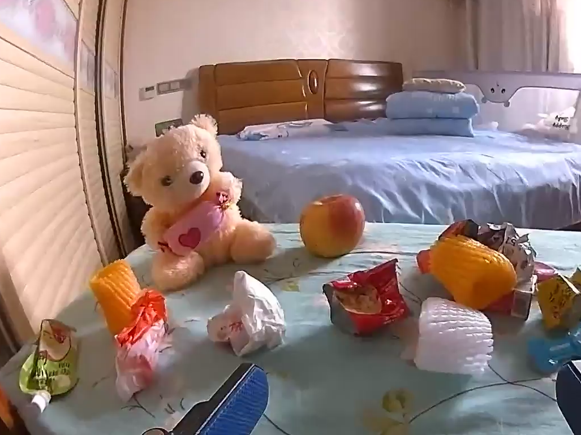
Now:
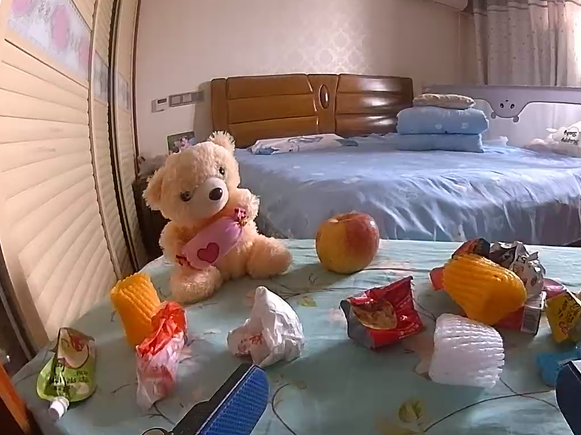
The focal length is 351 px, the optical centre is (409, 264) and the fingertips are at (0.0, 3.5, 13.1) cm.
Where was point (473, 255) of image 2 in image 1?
[461, 237]
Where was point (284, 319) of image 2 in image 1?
[264, 305]
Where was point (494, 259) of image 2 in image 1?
[483, 240]
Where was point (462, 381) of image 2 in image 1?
[449, 368]
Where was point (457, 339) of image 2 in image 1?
[444, 324]
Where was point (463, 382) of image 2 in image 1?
[450, 369]
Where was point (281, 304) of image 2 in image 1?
[261, 289]
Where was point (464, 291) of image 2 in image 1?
[451, 274]
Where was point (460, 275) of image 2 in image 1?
[447, 257]
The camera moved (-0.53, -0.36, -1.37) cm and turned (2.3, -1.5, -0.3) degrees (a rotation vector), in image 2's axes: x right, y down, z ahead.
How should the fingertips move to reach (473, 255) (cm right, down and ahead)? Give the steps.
In image 1: (461, 237)
Lens distortion: small
Corrected for the turn = (461, 237) rotated by (-2.3, 1.5, 0.3) degrees = (470, 251)
Shift in y = 251 − 255 = -4 px, too small to triangulate
Depth by eye ≈ 35.1 cm
Right of the camera = (x − centre x) × depth / focal length = (473 − 409) × 35.1 / 351 = 6.4 cm
Down from the camera = (y − centre y) × depth / focal length = (255 − 264) × 35.1 / 351 = -0.9 cm
Offset = (right, down, depth) − fingertips = (6.4, -0.9, 35.1) − (0.0, 3.5, 13.1) = (6.4, -4.4, 22.0) cm
Between the fingers? no
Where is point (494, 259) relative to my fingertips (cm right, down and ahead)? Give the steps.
In image 1: (483, 240)
Lens distortion: small
Corrected for the turn = (483, 240) rotated by (-2.3, 1.5, 0.3) degrees = (493, 254)
Shift in y = 254 − 259 = -5 px, too small to triangulate
Depth by eye ≈ 35.9 cm
Right of the camera ≈ 8.9 cm
Down from the camera ≈ -0.6 cm
Offset = (right, down, depth) − fingertips = (8.9, -0.6, 35.9) − (0.0, 3.5, 13.1) = (8.9, -4.1, 22.8) cm
Between the fingers? no
